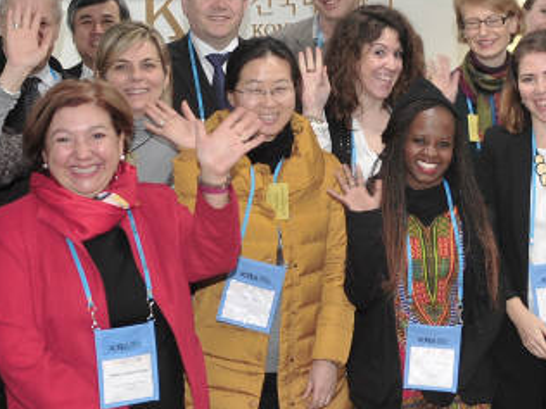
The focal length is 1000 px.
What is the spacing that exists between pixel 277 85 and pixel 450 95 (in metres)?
0.95

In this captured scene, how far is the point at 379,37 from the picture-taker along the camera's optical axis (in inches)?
123

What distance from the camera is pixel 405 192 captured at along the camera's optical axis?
271 centimetres

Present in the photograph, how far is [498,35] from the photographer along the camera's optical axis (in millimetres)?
3637

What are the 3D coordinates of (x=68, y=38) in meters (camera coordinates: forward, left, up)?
(5.49, 1.09, 0.89)

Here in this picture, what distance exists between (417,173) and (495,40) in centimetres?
117

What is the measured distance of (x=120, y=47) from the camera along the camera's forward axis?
3064mm

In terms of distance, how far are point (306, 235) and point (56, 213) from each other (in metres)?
0.70

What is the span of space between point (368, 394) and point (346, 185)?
56 centimetres

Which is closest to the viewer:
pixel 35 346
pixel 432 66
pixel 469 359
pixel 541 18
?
pixel 35 346

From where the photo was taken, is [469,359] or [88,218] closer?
[88,218]

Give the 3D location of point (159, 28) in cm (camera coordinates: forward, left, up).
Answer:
(558, 62, 97)

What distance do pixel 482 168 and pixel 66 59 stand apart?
10.4ft

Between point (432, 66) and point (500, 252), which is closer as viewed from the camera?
point (500, 252)

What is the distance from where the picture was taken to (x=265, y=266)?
262cm

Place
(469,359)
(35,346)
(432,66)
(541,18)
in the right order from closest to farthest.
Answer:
(35,346) < (469,359) < (432,66) < (541,18)

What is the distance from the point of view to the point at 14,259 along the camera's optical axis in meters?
2.26

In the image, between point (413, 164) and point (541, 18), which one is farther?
point (541, 18)

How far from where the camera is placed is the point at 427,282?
268 centimetres

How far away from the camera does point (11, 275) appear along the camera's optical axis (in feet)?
7.38

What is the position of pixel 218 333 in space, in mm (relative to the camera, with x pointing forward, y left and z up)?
(2667, 140, -339)

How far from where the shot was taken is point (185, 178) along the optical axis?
105 inches

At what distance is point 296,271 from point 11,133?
920 mm
